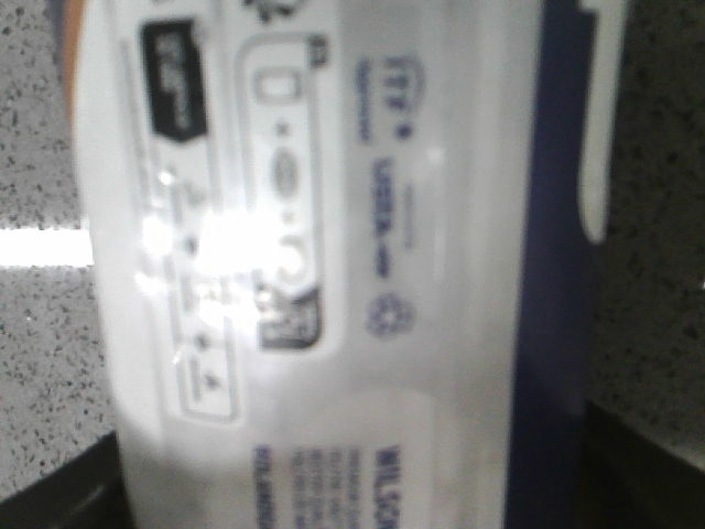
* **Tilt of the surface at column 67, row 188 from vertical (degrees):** 90
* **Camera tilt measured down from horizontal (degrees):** 65
